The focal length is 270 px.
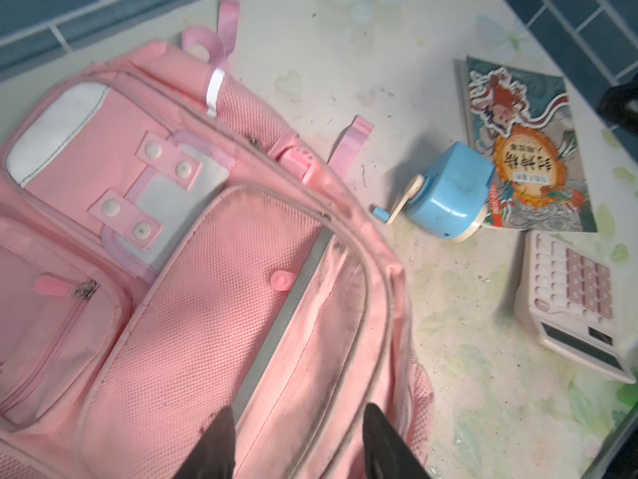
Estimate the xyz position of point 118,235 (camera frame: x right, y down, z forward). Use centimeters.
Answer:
(-16.8, -0.3, 21.1)

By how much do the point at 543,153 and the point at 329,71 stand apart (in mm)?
320

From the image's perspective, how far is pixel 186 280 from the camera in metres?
0.20

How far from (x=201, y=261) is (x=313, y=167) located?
12.9cm

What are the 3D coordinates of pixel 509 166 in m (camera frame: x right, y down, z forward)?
(0.256, -0.091, 0.395)

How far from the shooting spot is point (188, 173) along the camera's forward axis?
0.23 meters

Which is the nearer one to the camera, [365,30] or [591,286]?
[591,286]

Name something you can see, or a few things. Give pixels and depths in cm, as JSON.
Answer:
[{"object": "pink calculator", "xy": [575, 298], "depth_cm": 33.8}]

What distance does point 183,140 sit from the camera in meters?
0.24

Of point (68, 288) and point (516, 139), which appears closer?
point (68, 288)

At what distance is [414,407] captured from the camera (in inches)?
8.71

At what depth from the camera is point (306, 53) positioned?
37.0cm

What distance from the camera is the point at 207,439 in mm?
70

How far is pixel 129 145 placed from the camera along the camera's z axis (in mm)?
229

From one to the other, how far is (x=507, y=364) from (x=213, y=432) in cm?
36.4

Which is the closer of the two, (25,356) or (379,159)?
(25,356)

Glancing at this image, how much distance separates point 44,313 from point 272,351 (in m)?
0.19

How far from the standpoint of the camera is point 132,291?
0.21m
